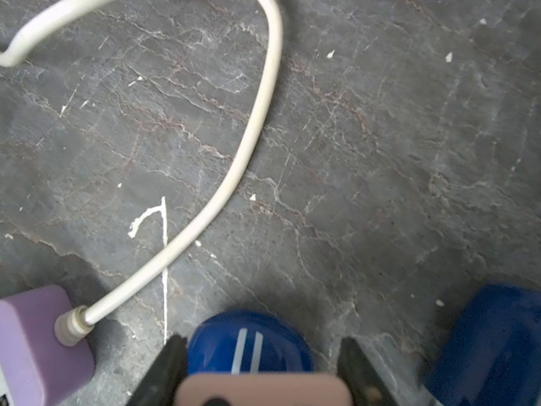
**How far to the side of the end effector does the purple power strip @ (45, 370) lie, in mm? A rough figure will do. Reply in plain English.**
About 90 mm to the left.

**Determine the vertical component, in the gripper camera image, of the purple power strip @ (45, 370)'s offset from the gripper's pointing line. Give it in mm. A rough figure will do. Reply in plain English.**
Shift 41 mm down to line up.

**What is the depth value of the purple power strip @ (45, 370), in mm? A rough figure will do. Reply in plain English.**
I'd estimate 132 mm.

